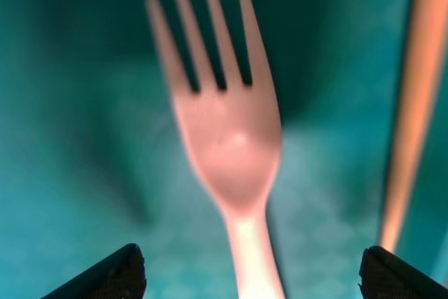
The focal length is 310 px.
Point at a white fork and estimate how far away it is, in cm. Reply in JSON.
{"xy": [229, 121], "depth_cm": 8.1}
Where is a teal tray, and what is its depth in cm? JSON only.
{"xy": [76, 184], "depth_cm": 9.3}
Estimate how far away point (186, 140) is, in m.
0.09
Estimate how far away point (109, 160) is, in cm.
8.9
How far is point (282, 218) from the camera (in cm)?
10.2
